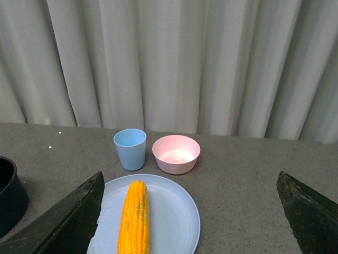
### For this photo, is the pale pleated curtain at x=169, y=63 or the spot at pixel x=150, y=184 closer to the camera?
spot at pixel x=150, y=184

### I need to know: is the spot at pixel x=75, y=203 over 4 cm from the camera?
yep

